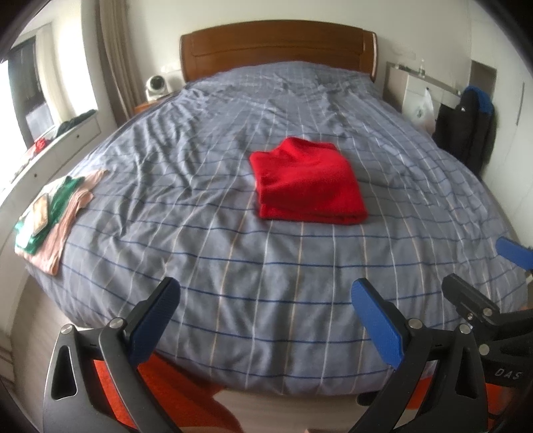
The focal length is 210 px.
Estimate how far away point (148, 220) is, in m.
0.336
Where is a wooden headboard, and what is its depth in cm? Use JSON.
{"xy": [276, 47], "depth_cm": 127.2}
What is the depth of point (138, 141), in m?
0.598
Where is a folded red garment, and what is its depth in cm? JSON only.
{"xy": [308, 182], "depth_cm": 30.9}
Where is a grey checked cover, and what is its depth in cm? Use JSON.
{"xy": [233, 260], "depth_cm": 27.8}
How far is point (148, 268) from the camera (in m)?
0.268
